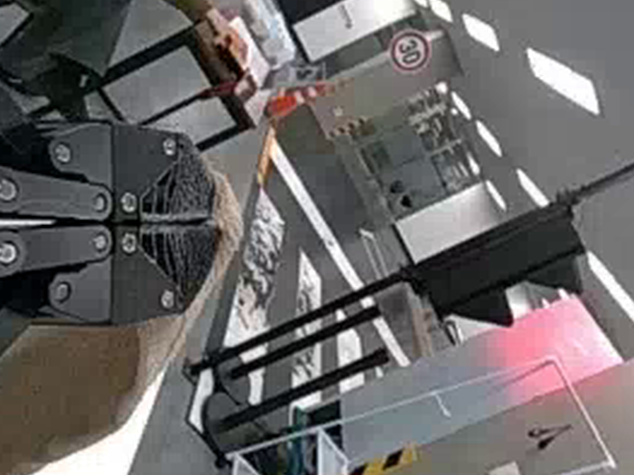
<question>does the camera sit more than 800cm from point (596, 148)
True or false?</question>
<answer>False</answer>
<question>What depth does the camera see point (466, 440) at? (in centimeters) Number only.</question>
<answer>238.7</answer>
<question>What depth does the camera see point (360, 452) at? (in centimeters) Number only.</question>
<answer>270.1</answer>
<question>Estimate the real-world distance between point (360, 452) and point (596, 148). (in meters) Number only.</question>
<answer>3.099</answer>
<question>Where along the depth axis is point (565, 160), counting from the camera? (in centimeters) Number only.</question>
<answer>501.1</answer>
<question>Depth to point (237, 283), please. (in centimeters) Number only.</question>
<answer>347.3</answer>
